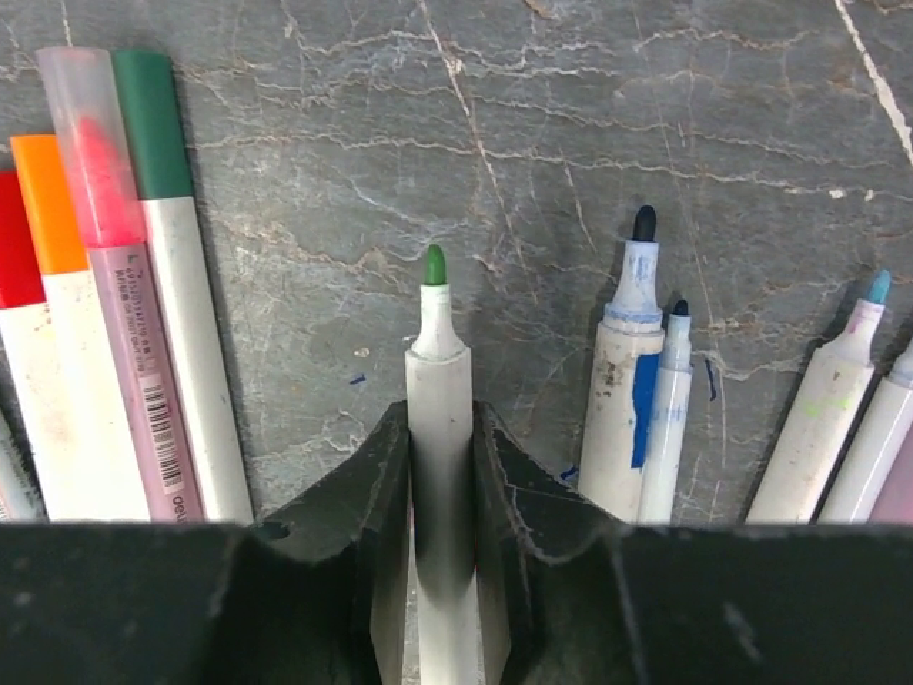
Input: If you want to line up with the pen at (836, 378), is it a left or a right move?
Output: Right for the pen at (836, 378).
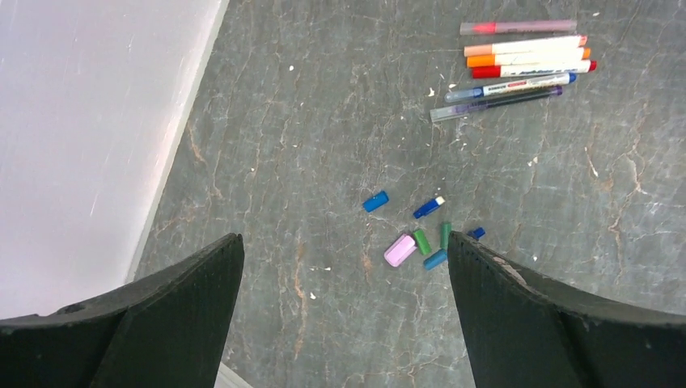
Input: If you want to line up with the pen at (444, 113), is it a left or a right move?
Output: Right for the pen at (444, 113).
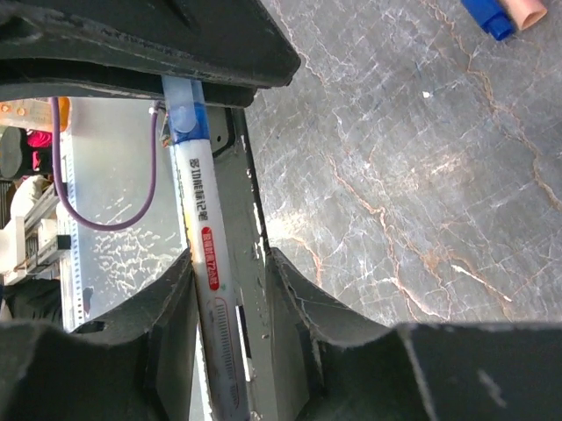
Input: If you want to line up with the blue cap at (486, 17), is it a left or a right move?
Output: Right for the blue cap at (486, 17).
